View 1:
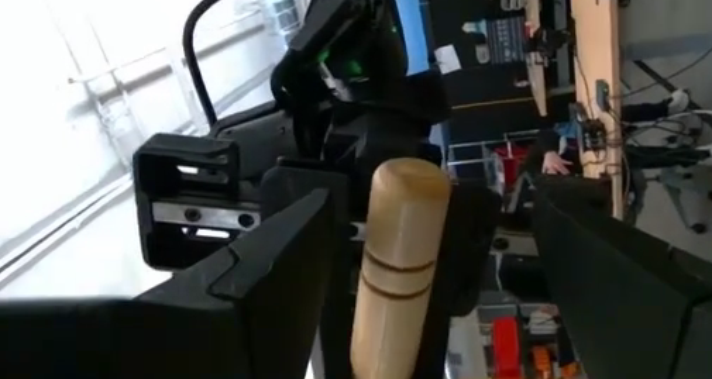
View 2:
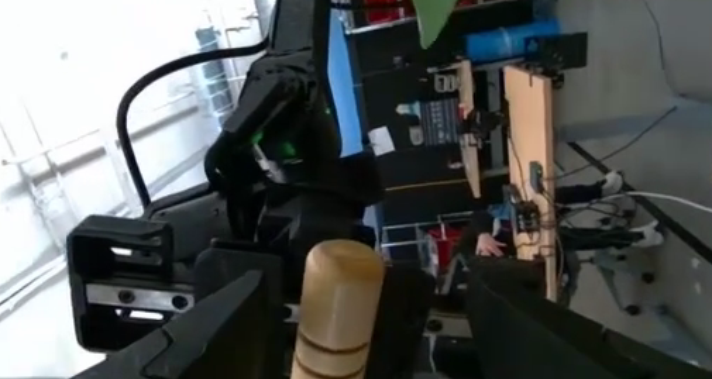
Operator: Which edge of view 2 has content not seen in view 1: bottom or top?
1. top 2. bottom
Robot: 1
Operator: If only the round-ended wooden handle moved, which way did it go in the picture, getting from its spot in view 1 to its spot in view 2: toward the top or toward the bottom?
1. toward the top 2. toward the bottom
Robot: 2
